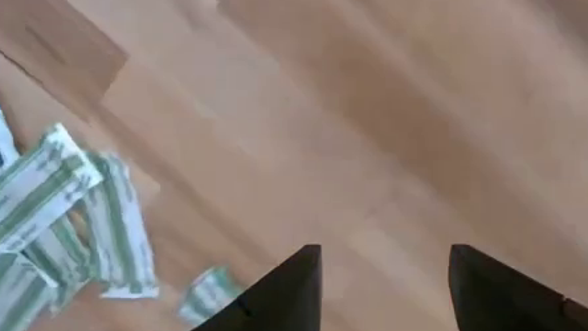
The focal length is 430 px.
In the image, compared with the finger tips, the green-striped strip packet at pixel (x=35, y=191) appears higher.
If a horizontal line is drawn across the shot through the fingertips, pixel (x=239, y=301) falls below it.
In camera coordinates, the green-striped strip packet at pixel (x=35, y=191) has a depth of 22 cm.
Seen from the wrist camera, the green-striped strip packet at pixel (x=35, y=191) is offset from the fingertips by 17 cm left.
